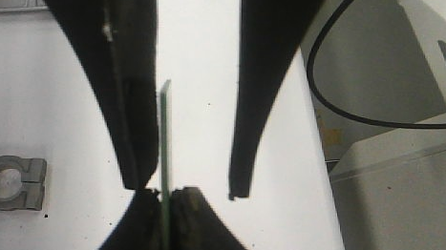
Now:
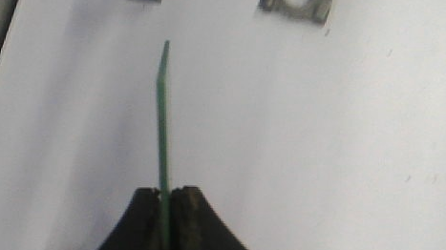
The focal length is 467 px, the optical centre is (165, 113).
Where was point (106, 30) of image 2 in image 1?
out of view
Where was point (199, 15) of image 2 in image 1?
out of view
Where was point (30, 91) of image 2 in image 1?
out of view
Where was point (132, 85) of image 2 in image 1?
out of view
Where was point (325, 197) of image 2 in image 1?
out of view
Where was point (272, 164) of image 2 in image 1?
out of view
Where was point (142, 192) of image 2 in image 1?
on the gripper
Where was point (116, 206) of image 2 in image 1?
out of view
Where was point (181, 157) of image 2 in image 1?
out of view
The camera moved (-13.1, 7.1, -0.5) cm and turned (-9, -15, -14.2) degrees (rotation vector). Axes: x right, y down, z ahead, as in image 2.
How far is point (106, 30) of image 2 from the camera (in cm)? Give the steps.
In image 1: out of view, so can't triangulate
Depth: about 40.5 cm
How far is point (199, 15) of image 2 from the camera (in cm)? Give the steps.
In image 1: out of view, so can't triangulate
Depth: about 39.4 cm
